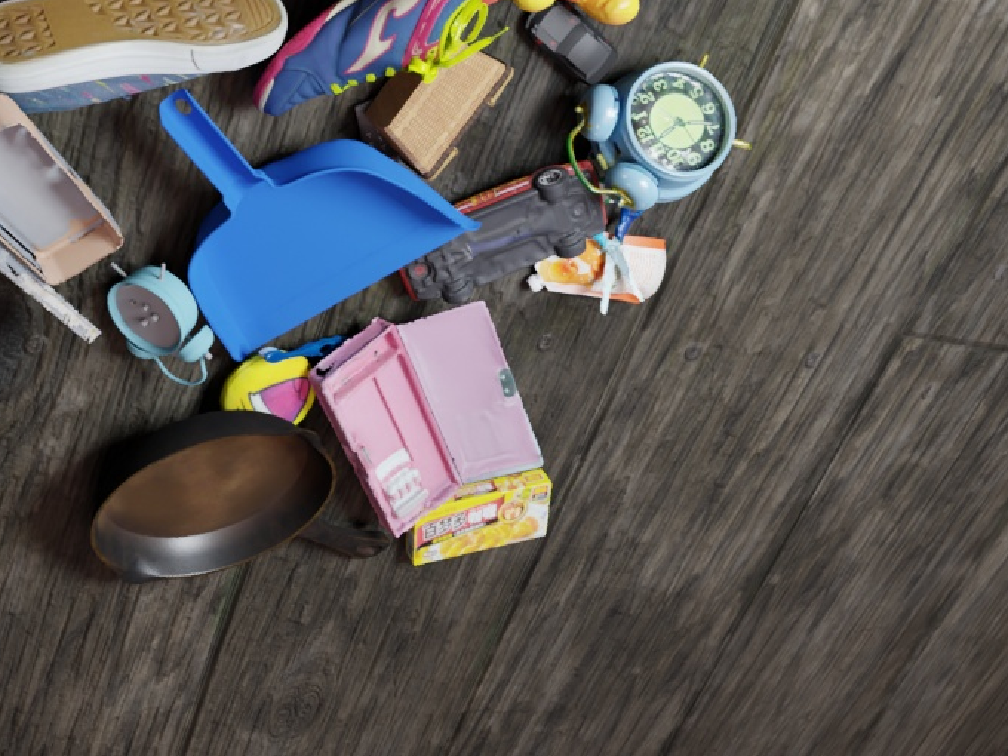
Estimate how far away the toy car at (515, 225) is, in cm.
119.5
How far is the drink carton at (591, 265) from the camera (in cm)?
127.5
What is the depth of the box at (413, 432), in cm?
128.1
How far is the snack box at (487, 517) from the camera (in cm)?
141.0
